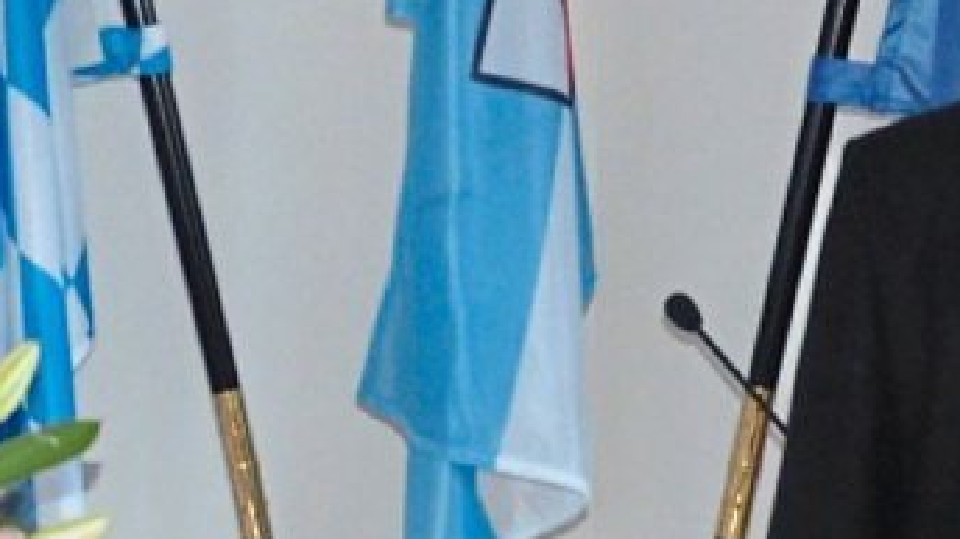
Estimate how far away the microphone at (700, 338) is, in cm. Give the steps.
Edges: (667, 295), (782, 439)
Real size across the view ≈ 19.3 cm
Apparent size = √((782 − 667)² + (439 − 295)²) = 184 px
Focal length ≈ 2940 px
Depth = focal length × real size ÷ apparent size = 2940 × 19.3 ÷ 184 = 308.4 cm
